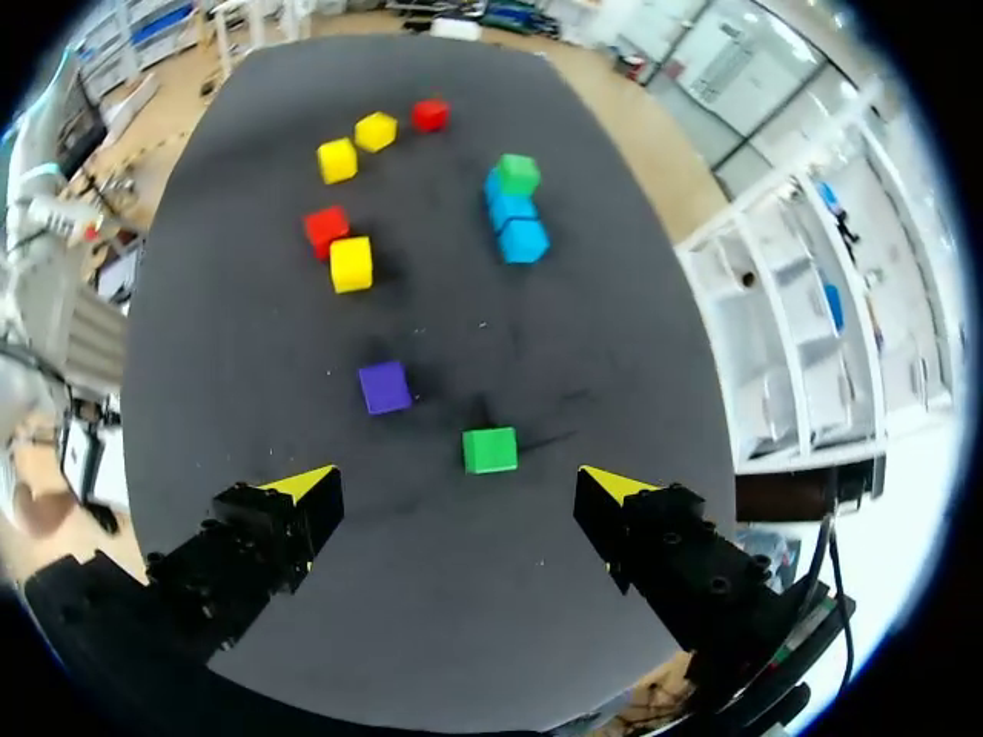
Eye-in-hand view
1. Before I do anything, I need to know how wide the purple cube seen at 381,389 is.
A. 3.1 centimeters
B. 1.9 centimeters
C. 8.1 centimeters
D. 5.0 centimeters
A. 3.1 centimeters
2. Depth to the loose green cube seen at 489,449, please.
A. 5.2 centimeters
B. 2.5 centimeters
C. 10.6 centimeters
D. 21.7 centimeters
D. 21.7 centimeters
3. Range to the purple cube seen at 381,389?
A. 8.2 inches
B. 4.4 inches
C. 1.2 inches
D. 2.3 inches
A. 8.2 inches
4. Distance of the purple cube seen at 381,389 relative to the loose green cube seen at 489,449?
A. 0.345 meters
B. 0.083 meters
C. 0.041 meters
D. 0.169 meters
B. 0.083 meters
